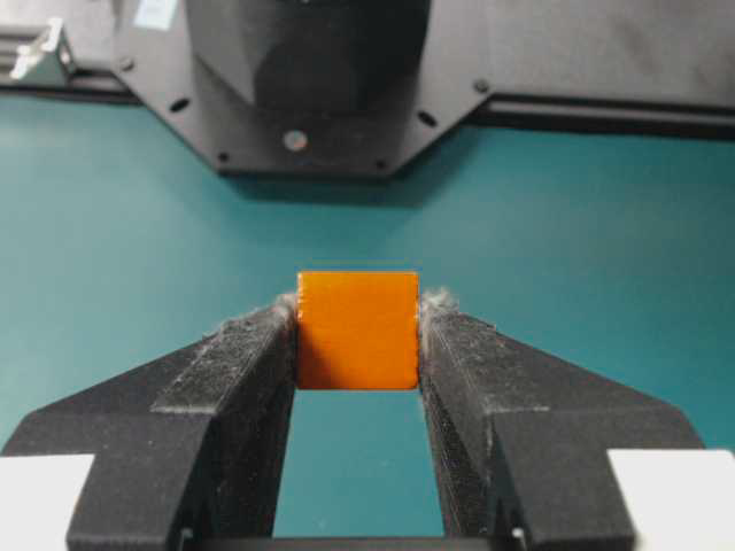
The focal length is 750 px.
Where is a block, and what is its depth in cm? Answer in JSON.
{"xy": [356, 328], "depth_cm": 15.7}
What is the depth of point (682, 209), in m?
0.376
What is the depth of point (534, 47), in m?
0.396
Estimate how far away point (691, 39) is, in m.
0.411
